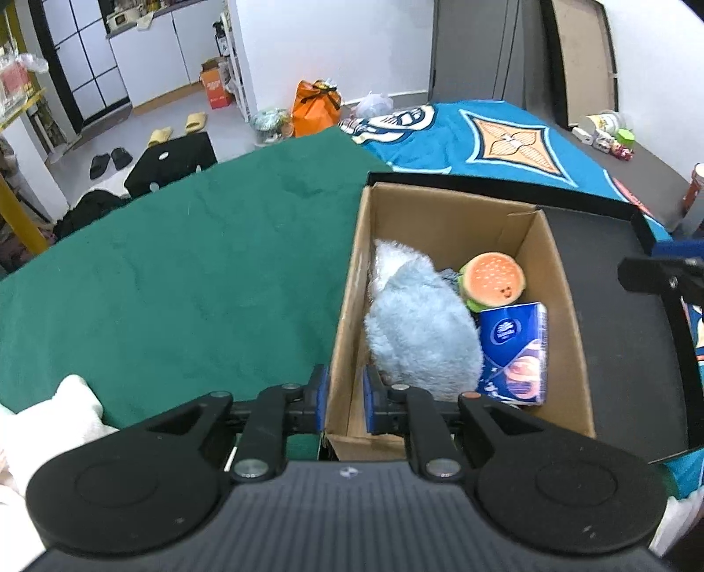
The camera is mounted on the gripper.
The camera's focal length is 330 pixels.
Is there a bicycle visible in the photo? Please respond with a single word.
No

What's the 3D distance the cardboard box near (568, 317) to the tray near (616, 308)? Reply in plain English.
The Euclidean distance from the cardboard box near (568, 317) to the tray near (616, 308) measures 19.1 centimeters.

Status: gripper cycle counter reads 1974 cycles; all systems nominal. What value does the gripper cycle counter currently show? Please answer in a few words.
1974 cycles

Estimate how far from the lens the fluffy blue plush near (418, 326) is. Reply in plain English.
Seen from the camera, the fluffy blue plush near (418, 326) lies at a depth of 19.3 centimeters.

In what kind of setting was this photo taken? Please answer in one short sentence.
The photo was taken indoors, in a room with white walls and cabinets in the background.

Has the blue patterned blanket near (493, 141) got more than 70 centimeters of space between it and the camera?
Nope.

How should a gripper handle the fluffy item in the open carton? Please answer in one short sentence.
It should be grasped gently around its middle, as its soft body will compress, and then lifted straight up.

